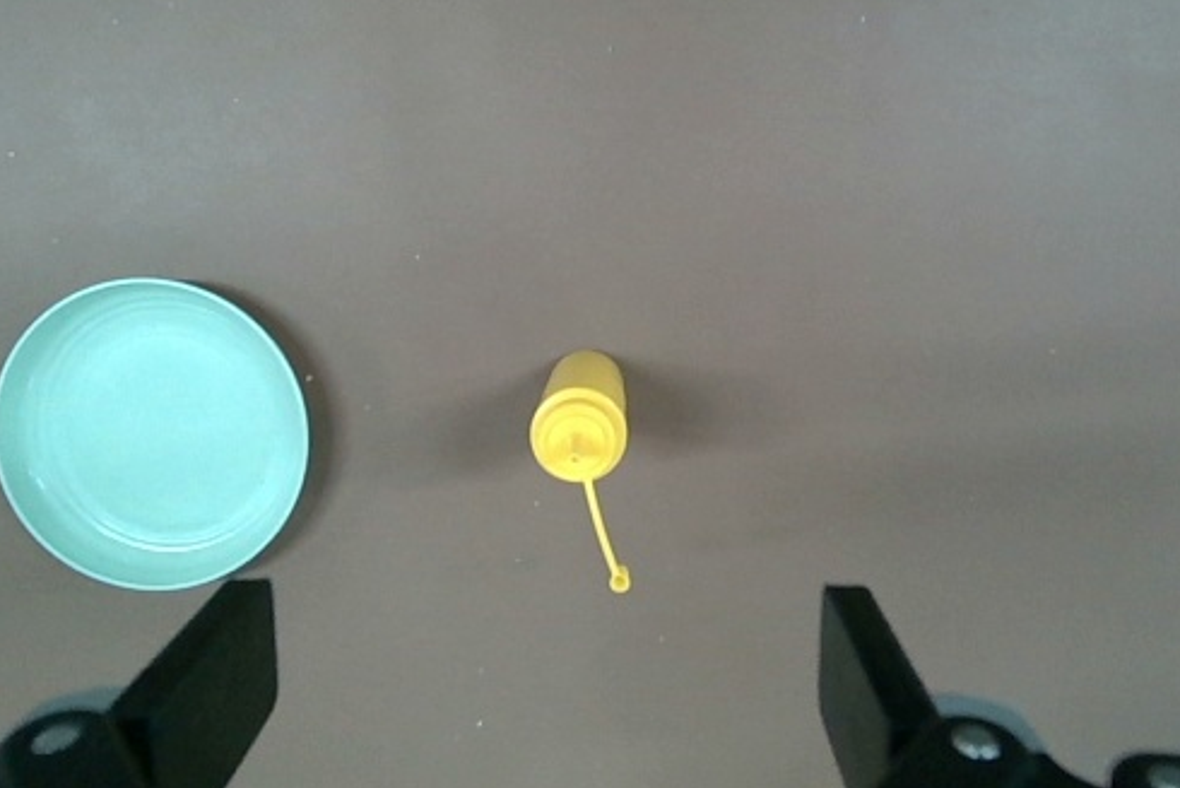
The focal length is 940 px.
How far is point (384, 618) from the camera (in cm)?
61.3
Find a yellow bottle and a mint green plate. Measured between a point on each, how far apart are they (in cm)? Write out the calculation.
Yellow bottle: pixel (581, 413), depth ≈ 45.1 cm
Mint green plate: pixel (148, 413), depth ≈ 59.5 cm
Difference across the image ≈ 28.5 cm
Depth difference = 59.5 - 45.1 = 14.4 cm
Total distance = √(difference across the image² + depth difference²) = √(28.5² + 14.4²) = 31.9 cm
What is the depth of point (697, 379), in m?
0.60
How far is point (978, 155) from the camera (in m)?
0.59
